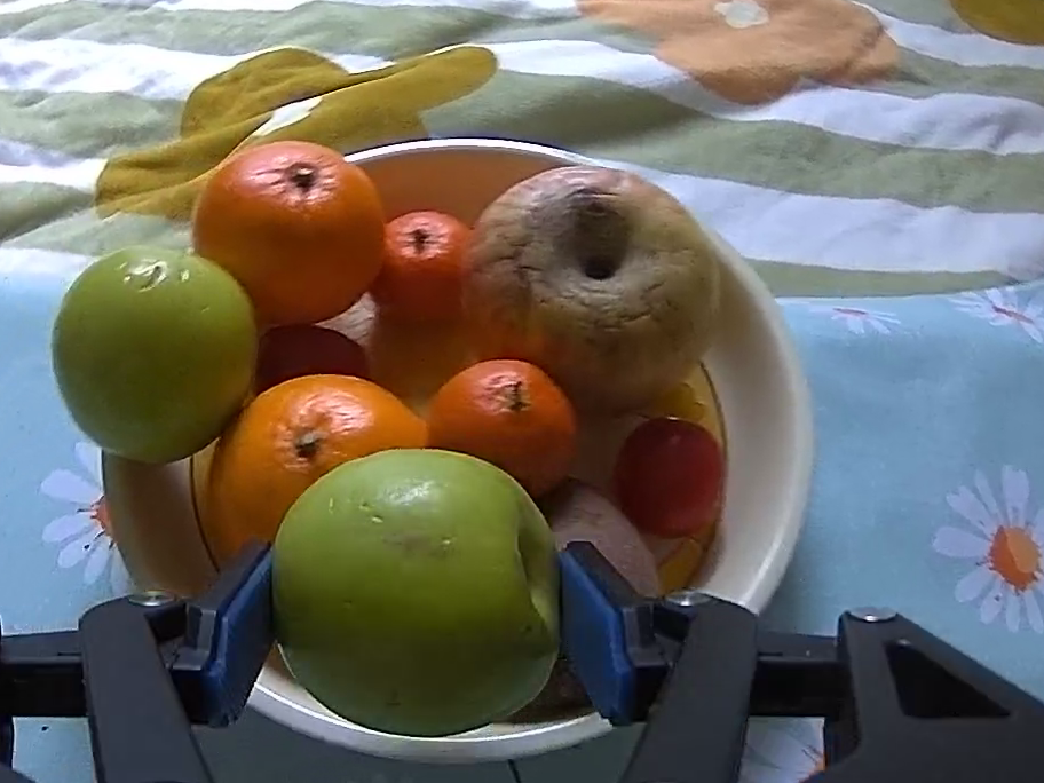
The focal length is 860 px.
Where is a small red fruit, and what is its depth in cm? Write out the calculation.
Location: (672, 466)
Opposite edges: (666, 537), (671, 418)
Span in the image = sqrt((671 - 666)**2 + (537 - 418)**2) = 119 px
Actual span ~ 3.2 cm
Distance = focal length * actual span / span in the image = 860 * 3.2 / 119 = 23.1 cm
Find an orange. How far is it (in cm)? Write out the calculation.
Location: (284, 213)
Opposite edges: (229, 158), (359, 296)
Span in the image = sqrt((359 - 229)**2 + (296 - 158)**2) = 190 px
Actual span ~ 5.5 cm
Distance = focal length * actual span / span in the image = 860 * 5.5 / 190 = 24.9 cm
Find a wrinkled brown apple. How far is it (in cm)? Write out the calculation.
Location: (588, 270)
Opposite edges: (475, 225), (708, 341)
Span in the image = sqrt((708 - 475)**2 + (341 - 225)**2) = 260 px
Actual span ~ 7.0 cm
Distance = focal length * actual span / span in the image = 860 * 7.0 / 260 = 23.2 cm
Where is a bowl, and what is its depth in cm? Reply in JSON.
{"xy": [754, 373], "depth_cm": 23.6}
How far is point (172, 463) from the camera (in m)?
0.230
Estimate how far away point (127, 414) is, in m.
0.207
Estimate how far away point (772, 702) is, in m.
0.088
